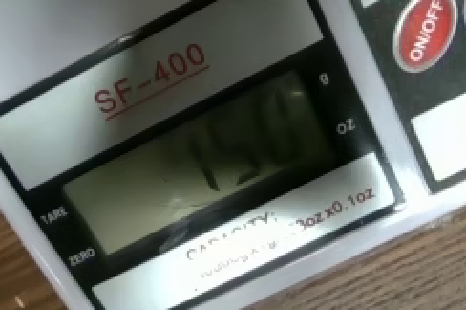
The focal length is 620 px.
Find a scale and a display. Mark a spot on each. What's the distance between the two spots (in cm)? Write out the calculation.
Scale: pixel (258, 39), depth ≈ 11.5 cm
Display: pixel (254, 140), depth ≈ 12.2 cm
Difference across the image ≈ 1.8 cm
Depth difference = 12.2 − 11.5 = 0.7 cm
Distance = √(difference across the image² + depth difference²) = √(1.8² + 0.7²) = 1.9 cm
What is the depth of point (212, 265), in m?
0.130
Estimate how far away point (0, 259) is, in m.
0.147
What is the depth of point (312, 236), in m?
0.129
